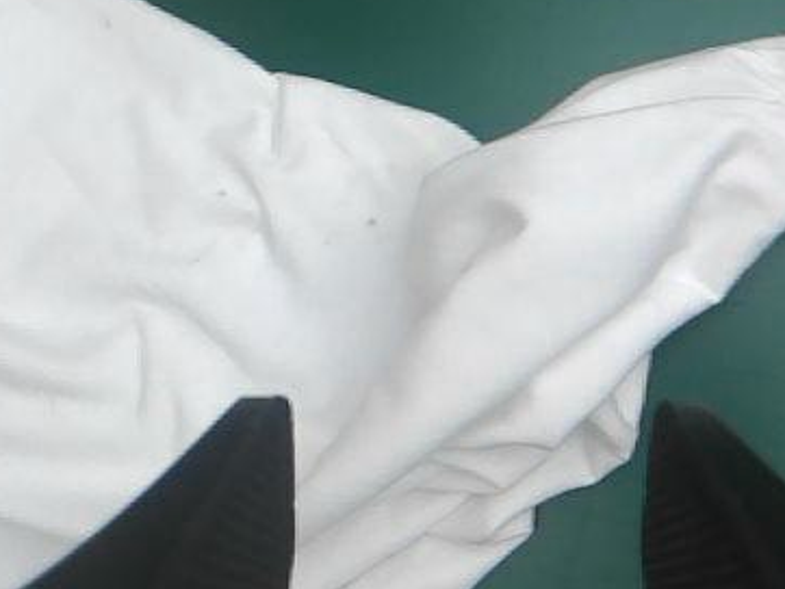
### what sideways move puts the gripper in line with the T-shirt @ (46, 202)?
Left 0.148 m.

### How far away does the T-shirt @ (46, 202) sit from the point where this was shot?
0.384 m.

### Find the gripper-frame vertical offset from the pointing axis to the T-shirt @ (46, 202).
Down 0.065 m.

